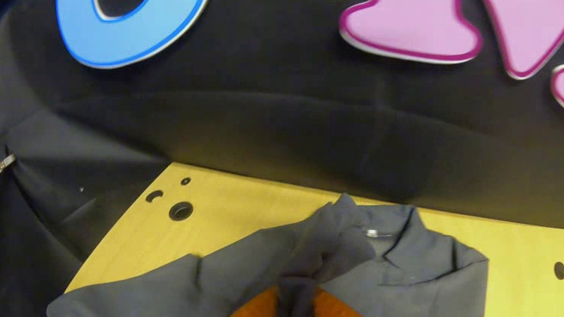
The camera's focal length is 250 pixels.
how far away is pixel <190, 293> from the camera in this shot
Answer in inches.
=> I'd say 11.7 in.
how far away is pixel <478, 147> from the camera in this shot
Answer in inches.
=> I'd say 8.6 in.
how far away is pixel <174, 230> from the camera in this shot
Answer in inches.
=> I'd say 16.0 in.
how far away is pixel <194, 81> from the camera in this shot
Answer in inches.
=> I'd say 10.3 in.
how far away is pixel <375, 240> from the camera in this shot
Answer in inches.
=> I'd say 13.6 in.
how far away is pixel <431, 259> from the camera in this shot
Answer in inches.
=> I'd say 11.7 in.
